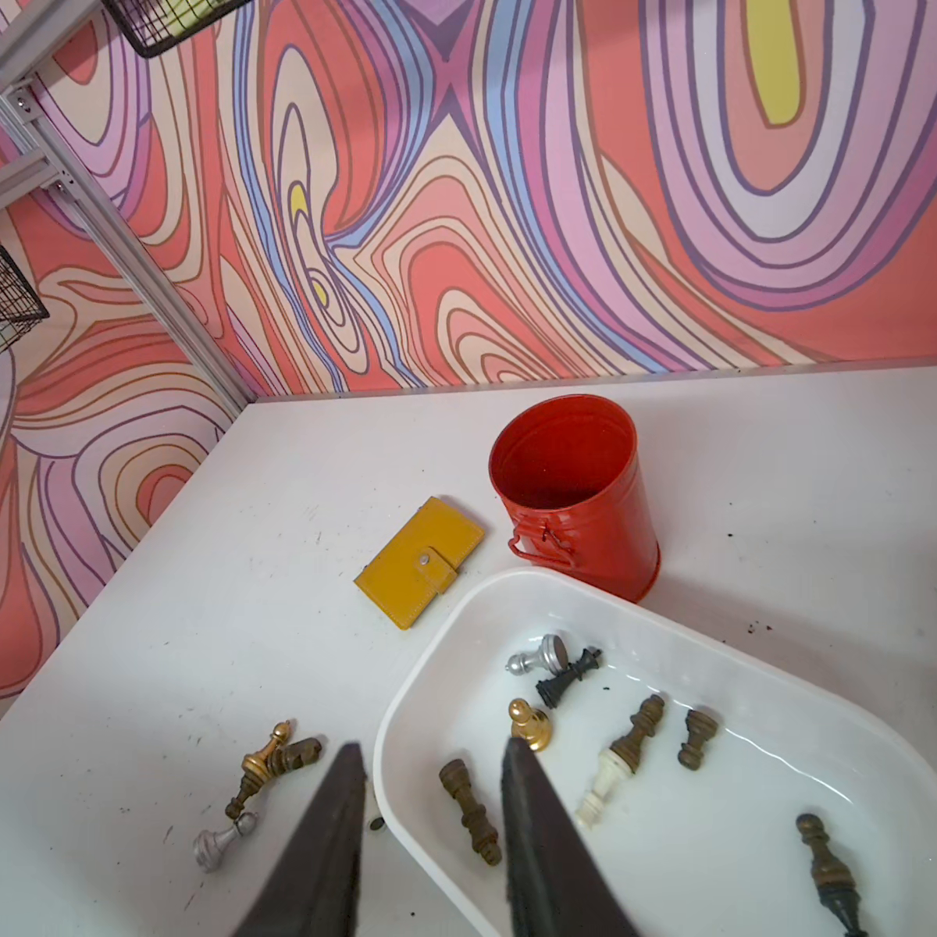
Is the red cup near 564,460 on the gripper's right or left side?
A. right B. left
A.
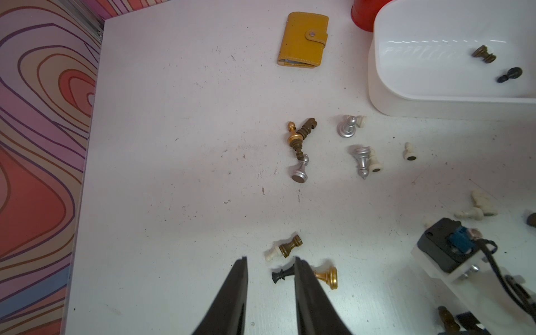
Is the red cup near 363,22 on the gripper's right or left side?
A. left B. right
B.
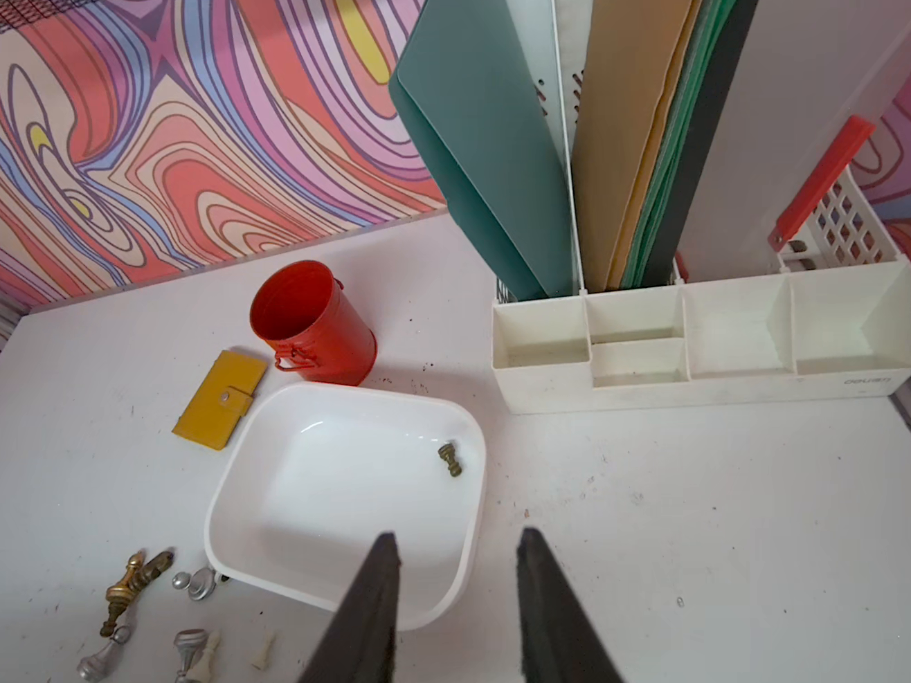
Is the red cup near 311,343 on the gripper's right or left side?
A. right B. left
B.
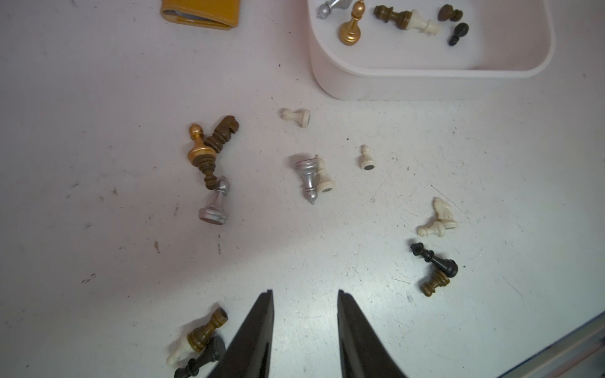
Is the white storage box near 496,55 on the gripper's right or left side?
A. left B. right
B.
